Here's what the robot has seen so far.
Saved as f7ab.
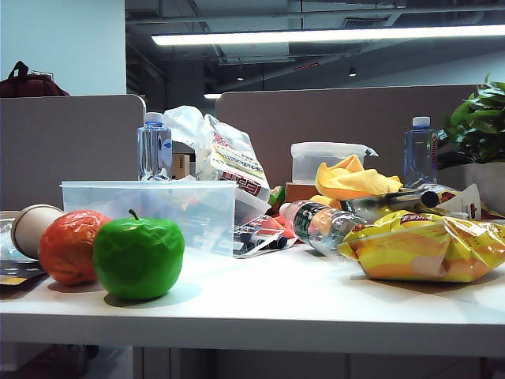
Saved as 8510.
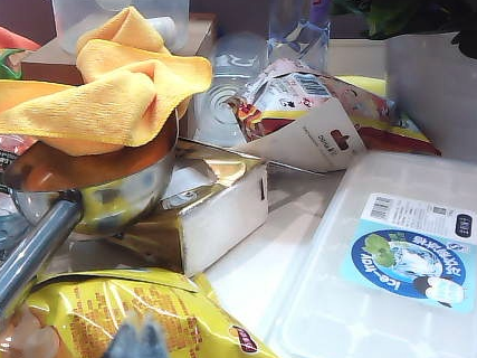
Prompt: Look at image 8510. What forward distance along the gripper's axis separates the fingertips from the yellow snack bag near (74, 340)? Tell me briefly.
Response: 9.0 centimetres along the approach axis.

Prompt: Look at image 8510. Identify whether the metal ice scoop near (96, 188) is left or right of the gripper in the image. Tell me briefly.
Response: Easy: left.

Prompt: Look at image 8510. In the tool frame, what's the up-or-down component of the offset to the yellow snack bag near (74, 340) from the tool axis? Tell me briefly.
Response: Shift 12.4 centimetres down to line up.

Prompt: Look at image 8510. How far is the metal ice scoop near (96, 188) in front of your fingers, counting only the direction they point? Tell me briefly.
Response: 18.0 centimetres more.

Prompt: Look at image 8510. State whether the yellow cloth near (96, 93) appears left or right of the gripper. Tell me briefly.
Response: Left, judging by the image.

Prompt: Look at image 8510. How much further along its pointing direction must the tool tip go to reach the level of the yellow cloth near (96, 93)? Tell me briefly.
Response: Close to 27.5 centimetres.

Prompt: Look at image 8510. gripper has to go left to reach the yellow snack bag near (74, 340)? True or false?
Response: True.

